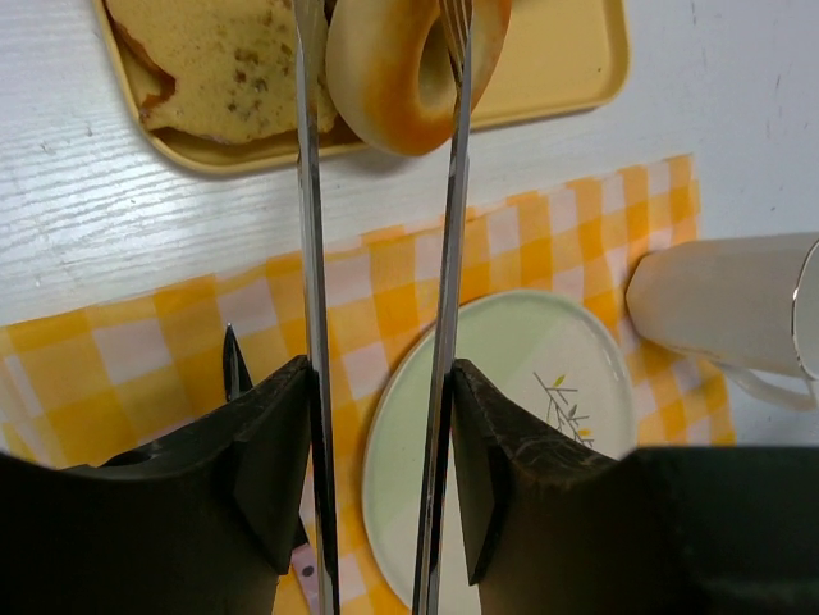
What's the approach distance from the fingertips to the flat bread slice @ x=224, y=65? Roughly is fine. roughly 5 inches
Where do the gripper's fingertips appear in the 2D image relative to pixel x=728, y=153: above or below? below
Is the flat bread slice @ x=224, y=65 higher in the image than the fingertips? yes
